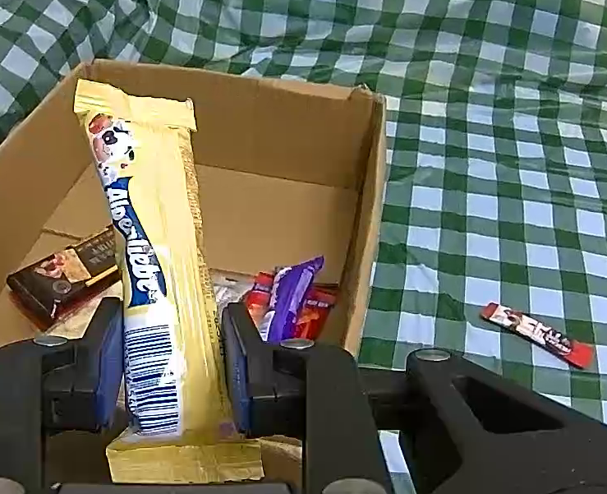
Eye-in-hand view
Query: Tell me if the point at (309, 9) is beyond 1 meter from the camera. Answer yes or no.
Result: No.
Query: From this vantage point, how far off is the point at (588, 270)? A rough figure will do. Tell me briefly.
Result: Estimated at 0.55 meters.
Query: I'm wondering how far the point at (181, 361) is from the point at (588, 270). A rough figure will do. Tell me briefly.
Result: Best guess: 0.52 meters.
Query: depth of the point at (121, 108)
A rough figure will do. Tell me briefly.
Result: About 0.15 meters.
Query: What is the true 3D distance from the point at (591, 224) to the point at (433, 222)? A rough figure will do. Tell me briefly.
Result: I get 0.18 meters.
